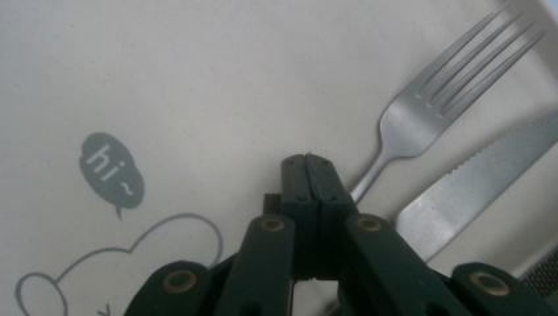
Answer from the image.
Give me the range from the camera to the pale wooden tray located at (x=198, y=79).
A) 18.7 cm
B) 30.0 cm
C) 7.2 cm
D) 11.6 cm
D
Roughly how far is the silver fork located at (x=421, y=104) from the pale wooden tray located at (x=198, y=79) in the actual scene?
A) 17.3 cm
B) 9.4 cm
B
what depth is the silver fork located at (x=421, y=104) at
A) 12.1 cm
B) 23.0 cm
A
